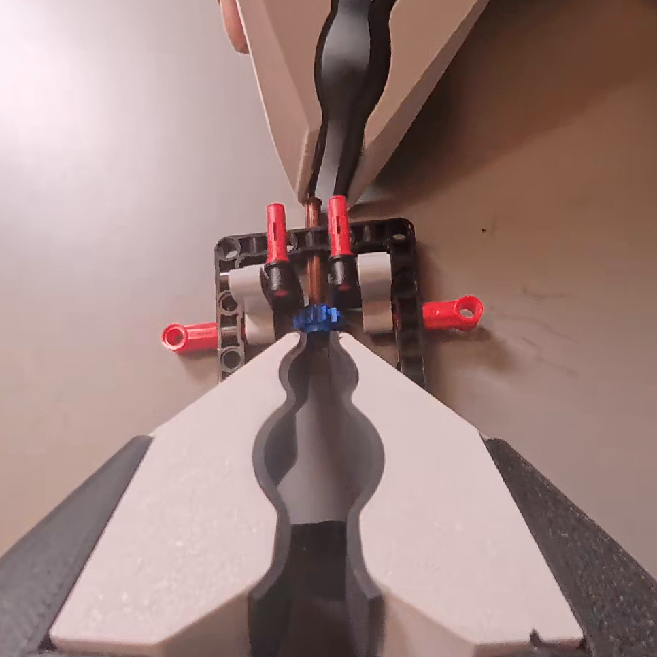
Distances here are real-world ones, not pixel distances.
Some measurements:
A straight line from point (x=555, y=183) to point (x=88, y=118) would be 5.8 in long.
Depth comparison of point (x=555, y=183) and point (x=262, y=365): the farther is point (x=555, y=183).
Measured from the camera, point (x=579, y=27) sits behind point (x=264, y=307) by 1.7 in.
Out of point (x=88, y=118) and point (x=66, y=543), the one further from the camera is point (x=88, y=118).
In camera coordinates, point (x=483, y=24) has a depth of 7.4 in.
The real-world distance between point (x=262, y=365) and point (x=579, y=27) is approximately 6.1 in.
